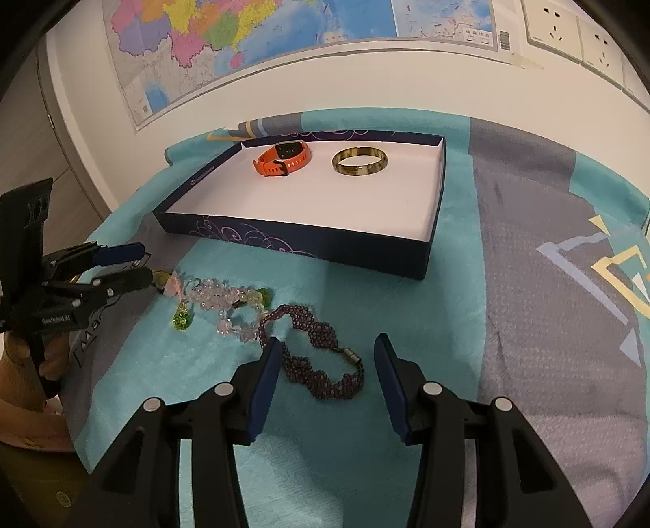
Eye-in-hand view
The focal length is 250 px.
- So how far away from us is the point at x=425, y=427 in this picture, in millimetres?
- 62 millimetres
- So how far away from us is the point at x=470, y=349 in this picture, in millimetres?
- 114 millimetres
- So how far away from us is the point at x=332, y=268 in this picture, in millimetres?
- 169 millimetres
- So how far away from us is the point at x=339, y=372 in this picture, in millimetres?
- 123 millimetres
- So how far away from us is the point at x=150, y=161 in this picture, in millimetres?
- 601 millimetres
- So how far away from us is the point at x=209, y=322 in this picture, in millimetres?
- 159 millimetres
